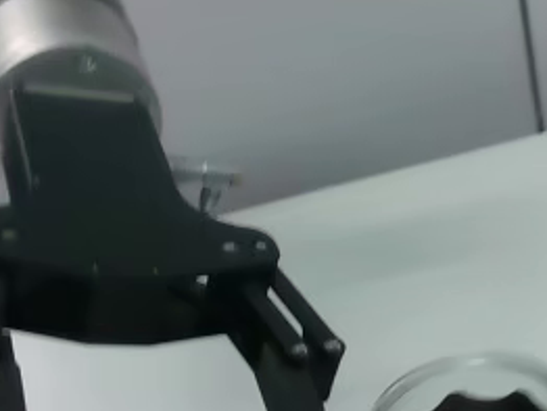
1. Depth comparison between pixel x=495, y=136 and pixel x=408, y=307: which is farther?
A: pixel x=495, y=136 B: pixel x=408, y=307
A: pixel x=495, y=136
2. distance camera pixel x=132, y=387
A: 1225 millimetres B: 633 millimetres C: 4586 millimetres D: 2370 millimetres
B: 633 millimetres
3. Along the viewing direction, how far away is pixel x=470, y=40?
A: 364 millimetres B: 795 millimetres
B: 795 millimetres
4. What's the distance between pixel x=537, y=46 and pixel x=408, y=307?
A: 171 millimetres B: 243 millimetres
B: 243 millimetres
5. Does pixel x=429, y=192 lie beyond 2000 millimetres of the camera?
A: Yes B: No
B: No
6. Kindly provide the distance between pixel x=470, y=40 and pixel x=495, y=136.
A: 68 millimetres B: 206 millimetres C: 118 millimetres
A: 68 millimetres
